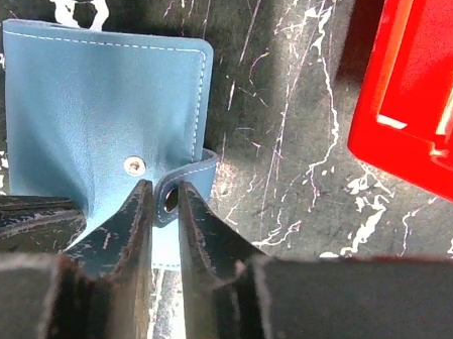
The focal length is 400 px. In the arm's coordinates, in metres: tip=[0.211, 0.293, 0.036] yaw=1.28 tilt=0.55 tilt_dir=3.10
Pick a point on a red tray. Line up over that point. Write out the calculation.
Red tray: at (420, 67)
Going straight down, the gripper lands at: (166, 193)
Offset right in the picture ≈ 0.076 m
Offset up in the picture ≈ 0.050 m
Picture right, in the arm's axes = (cos(yaw), sin(yaw)) = (cos(1.28), sin(1.28)) = (0.287, 0.958)
Picture up, in the arm's axes = (-sin(yaw), cos(yaw)) = (-0.958, 0.287)
Move = offset right × picture right + offset up × picture up = 0.076 × (0.287, 0.958) + 0.050 × (-0.958, 0.287) = (-0.026, 0.087) m
Target = tip + move = (0.211, 0.293) + (-0.026, 0.087) = (0.185, 0.380) m
Distance to move = √((-0.026)² + 0.087²) = 0.091 m
Already lined up (within 0.02 m)? 0.091 ≥ 0.02, so no
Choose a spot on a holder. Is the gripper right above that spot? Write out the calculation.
Holder: at (97, 108)
Going straight down, the gripper lands at: (166, 193)
Offset right in the picture ≈ -0.027 m
Offset up in the picture ≈ 0.031 m
Picture right, in the arm's axes = (cos(yaw), sin(yaw)) = (cos(1.28), sin(1.28)) = (0.287, 0.958)
Picture up, in the arm's axes = (-sin(yaw), cos(yaw)) = (-0.958, 0.287)
Move = offset right × picture right + offset up × picture up = -0.027 × (0.287, 0.958) + 0.031 × (-0.958, 0.287) = (-0.037, -0.017) m
Target = tip + move = (0.211, 0.293) + (-0.037, -0.017) = (0.174, 0.276) m
Distance to move = √((-0.037)² + (-0.017)²) = 0.041 m
Lined up (within 0.02 m)? 0.041 ≥ 0.02, so no
